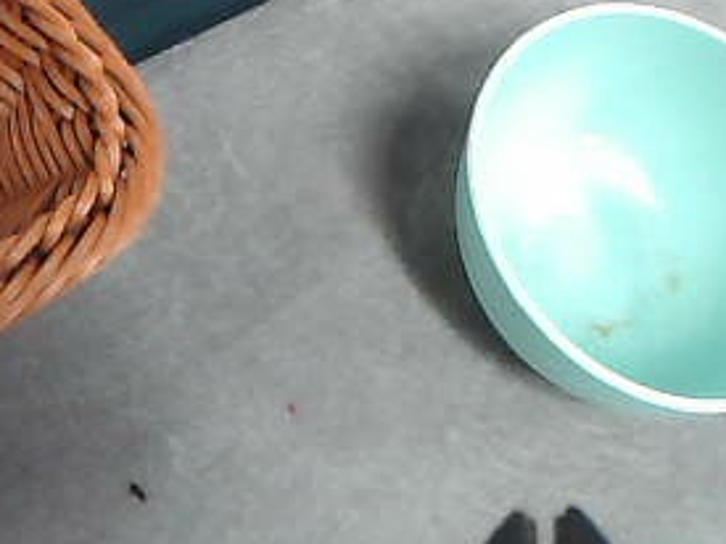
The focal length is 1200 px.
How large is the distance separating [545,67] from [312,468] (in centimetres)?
13.1

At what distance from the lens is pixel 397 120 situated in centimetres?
36.6

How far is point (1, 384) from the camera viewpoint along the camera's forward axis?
1.006 ft

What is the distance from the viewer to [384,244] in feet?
1.147

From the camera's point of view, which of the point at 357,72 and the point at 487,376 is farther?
the point at 357,72

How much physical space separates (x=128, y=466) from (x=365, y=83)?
5.26 inches

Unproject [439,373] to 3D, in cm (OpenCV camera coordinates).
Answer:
(2.2, 2.9, 34.0)

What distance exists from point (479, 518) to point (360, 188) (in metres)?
0.101

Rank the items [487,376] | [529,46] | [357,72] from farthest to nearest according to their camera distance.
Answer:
[357,72] > [487,376] > [529,46]

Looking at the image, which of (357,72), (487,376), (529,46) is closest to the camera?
(529,46)

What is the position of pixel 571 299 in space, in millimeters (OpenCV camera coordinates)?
(63, 9, 360)

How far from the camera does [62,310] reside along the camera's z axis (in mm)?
317

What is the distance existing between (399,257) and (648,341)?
0.259 feet

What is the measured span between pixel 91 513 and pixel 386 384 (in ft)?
0.269

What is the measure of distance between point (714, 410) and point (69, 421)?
0.160 meters

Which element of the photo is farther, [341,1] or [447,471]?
[341,1]

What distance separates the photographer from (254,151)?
1.143 ft

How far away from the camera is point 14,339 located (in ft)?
1.023

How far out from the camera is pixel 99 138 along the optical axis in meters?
0.272

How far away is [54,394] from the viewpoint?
1.014ft

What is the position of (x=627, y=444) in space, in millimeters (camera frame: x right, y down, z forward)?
(78, 51, 348)

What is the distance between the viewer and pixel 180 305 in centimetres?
32.6
